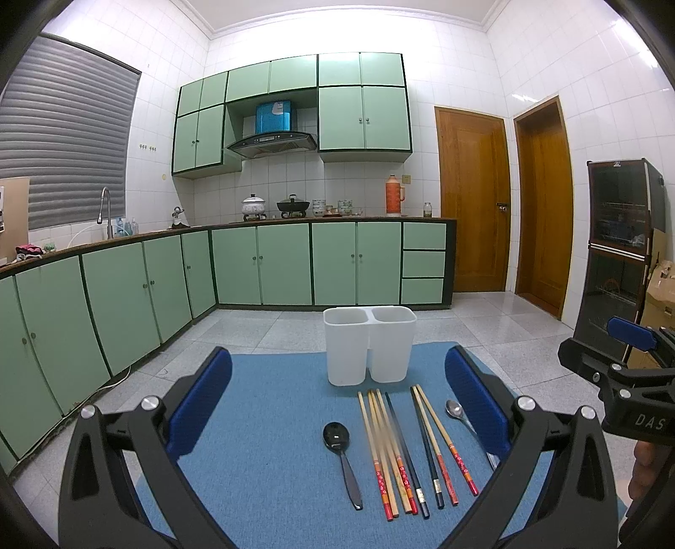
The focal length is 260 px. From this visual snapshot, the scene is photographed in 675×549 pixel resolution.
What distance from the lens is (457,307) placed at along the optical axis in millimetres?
2209

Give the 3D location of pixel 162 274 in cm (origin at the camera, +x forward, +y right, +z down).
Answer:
(147.2, -120.3, -2.4)

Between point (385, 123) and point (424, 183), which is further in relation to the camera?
point (424, 183)

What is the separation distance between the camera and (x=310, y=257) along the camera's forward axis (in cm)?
211.8

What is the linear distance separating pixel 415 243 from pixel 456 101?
1.823m

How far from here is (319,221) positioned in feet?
6.706

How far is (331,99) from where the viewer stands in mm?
1877

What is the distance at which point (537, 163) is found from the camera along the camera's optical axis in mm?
2019

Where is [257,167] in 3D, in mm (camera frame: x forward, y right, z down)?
(2487, -874, -1163)

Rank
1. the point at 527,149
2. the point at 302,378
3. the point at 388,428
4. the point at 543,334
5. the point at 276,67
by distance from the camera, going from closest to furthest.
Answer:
the point at 388,428 < the point at 302,378 < the point at 543,334 < the point at 276,67 < the point at 527,149

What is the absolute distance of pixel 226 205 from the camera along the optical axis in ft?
8.486

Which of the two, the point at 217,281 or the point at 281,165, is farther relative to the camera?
the point at 281,165

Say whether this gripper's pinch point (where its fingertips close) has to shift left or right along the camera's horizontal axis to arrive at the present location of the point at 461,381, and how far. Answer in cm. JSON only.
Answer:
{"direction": "right", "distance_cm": 5.1}

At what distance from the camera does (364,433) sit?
31.1 centimetres

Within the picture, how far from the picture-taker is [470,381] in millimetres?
86

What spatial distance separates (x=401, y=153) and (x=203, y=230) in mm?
1845

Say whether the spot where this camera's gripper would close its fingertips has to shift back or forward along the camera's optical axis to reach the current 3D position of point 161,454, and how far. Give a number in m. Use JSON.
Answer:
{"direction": "back", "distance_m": 0.085}

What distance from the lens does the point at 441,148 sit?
233.4cm

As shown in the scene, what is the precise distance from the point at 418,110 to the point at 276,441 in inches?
115.65

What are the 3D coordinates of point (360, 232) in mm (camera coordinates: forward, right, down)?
(2039, 168, -359)

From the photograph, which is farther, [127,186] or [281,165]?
[281,165]

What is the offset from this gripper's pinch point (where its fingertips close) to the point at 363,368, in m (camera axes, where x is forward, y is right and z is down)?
(0.293, 0.040, 0.119)

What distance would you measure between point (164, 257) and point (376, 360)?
5.520 ft

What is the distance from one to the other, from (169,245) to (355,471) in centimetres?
184.6

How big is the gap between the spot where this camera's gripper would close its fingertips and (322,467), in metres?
0.230

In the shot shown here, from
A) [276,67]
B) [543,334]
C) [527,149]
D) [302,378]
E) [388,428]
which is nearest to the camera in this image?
[388,428]

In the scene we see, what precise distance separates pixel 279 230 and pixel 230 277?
24.97 inches
